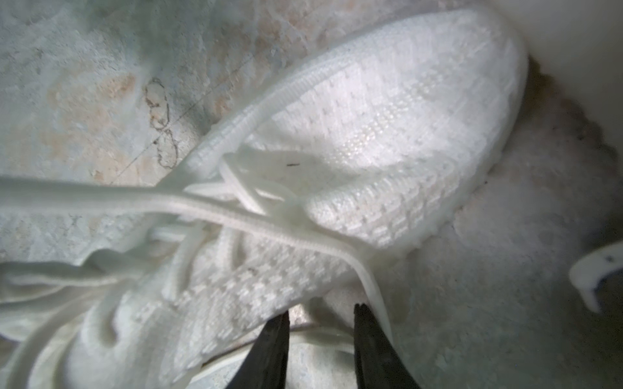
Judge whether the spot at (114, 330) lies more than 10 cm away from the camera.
No.
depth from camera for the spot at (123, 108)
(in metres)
0.150 m.
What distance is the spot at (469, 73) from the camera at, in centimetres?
6.6 cm.
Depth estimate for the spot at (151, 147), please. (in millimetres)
141 mm.
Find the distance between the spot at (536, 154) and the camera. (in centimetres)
8.6 cm.
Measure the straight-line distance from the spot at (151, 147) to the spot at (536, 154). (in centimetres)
20.2 cm.
